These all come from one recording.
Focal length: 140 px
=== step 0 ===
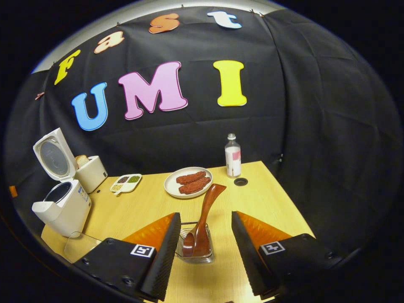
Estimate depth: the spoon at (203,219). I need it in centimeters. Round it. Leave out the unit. 22
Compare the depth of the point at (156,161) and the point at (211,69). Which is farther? point at (156,161)
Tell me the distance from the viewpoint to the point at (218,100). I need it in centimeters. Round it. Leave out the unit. 63
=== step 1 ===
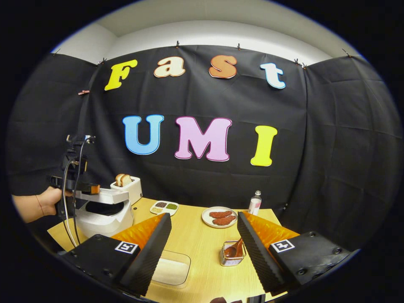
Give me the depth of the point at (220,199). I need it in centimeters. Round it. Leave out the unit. 90
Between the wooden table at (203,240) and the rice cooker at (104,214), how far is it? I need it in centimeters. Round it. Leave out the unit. 43
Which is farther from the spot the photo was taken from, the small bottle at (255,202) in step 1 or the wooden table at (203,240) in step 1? small bottle
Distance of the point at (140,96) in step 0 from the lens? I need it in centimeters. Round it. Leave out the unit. 60
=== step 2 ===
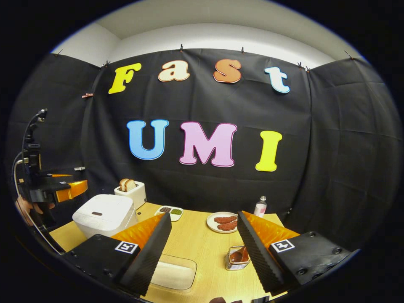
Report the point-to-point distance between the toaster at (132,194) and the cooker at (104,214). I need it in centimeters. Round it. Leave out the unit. 32
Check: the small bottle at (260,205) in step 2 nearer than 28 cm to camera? no
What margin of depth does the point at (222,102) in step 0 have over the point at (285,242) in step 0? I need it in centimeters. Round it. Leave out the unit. 58
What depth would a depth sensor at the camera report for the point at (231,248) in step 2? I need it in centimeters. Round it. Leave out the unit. 42
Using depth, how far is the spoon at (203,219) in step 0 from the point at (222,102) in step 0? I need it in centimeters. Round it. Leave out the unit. 60
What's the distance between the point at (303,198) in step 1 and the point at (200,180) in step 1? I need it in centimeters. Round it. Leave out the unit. 78
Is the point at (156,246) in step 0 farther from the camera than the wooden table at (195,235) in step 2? no
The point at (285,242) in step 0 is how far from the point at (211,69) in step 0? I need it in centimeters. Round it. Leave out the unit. 74
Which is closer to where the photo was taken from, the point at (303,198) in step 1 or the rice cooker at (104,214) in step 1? rice cooker at (104,214) in step 1
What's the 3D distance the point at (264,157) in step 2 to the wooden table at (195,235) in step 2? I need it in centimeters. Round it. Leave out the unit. 68
